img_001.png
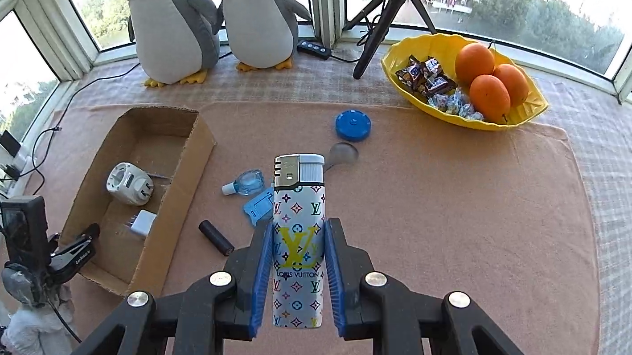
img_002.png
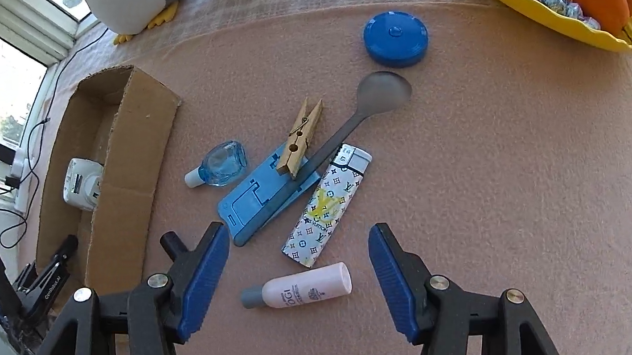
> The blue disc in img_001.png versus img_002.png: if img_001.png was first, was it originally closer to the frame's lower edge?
yes
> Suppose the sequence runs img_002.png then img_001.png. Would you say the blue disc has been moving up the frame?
no
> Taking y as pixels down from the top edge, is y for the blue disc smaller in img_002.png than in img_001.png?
yes
